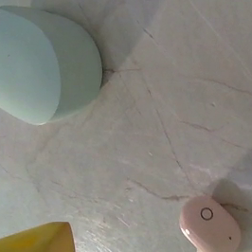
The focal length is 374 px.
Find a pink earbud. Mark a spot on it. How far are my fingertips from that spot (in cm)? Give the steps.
Where the fingertips would meet: at (176, 242), depth ≈ 9.3 cm
Pink earbud: at (209, 228), depth ≈ 11.8 cm
Ahead = object depth - fingertip depth = 11.8 - 9.3 = 2.5 cm
Right of the fingertips ≈ 1.1 cm
Down from the fingertips ≈ 0.5 cm
Total distance = √(ahead² + right² + down²) = √(2.5² + 1.1² + 0.5²) = 2.8 cm
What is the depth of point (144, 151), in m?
0.143
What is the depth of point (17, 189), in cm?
20.6
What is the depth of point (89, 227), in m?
0.175
